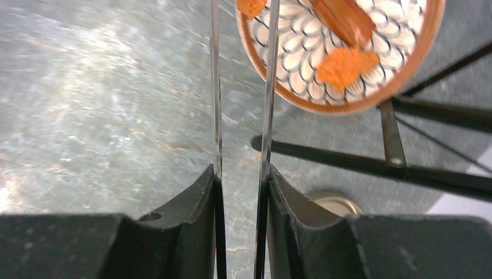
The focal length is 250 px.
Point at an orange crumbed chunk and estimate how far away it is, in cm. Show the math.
Position in the image: (347, 62)
Endpoints: (323, 82), (363, 51)
Apparent size = √((363 - 323)² + (82 - 51)²) = 51 px
Real size ≈ 5.0 cm
Distance from the camera = focal length × real size / apparent size = 250 × 5.0 / 51 = 24.5 cm
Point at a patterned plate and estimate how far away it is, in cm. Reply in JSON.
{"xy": [405, 18], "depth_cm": 26.3}
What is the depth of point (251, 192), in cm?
31.5
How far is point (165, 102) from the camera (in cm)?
27.1
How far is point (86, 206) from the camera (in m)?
0.290
